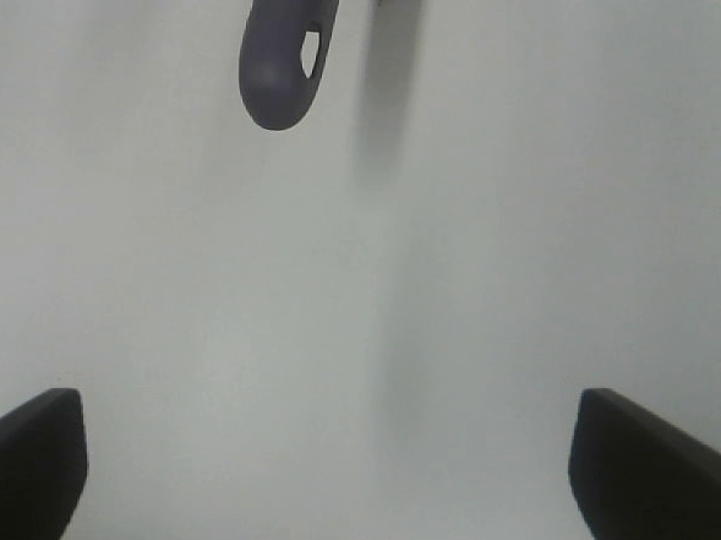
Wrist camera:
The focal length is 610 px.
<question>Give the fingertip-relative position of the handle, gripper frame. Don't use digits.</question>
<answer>sixteen millimetres to the left, fifty-four millimetres up, one hundred thirty-four millimetres forward</answer>
